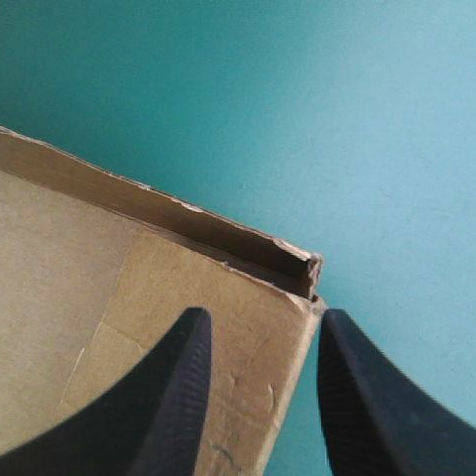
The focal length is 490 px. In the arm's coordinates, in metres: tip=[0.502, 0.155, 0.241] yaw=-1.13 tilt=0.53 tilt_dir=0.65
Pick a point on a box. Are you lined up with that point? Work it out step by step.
Box: pixel (73, 263)
Spot straight below the gripper: (291, 316)
Gap right in the picture ~ -0.124 m
Gap up in the picture ~ 0.028 m
Picture right, in the arm's axes = (cos(yaw), sin(yaw)) = (cos(-1.13), sin(-1.13)) = (0.427, -0.904)
Picture up, in the arm's axes = (-sin(yaw), cos(yaw)) = (0.904, 0.427)
Move = gap right * picture right + gap up * picture up = -0.124 * (0.427, -0.904) + 0.028 * (0.904, 0.427) = (-0.028, 0.124) m
Target = tip + move = (0.502, 0.155) + (-0.028, 0.124) = (0.474, 0.279) m
Distance to move = sqrt((-0.028)**2 + 0.124**2) = 0.127 m
Lined up (within 0.02 m)? 0.127 >= 0.02, so no
